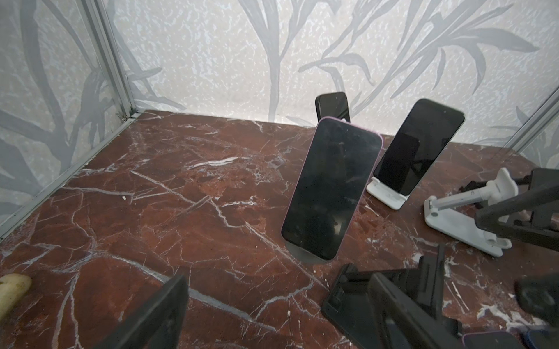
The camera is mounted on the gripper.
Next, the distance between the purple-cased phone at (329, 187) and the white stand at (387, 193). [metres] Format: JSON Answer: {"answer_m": 0.211}
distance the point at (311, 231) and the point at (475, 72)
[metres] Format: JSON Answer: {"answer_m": 0.667}
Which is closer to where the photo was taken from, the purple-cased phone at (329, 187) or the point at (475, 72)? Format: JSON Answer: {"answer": "purple-cased phone at (329, 187)"}
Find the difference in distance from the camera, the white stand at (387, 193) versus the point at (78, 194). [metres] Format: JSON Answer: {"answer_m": 0.074}
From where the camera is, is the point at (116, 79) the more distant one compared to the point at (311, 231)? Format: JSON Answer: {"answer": true}
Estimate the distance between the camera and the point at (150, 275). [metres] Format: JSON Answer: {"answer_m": 0.227}
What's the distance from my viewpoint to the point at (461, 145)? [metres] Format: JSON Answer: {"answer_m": 0.602}
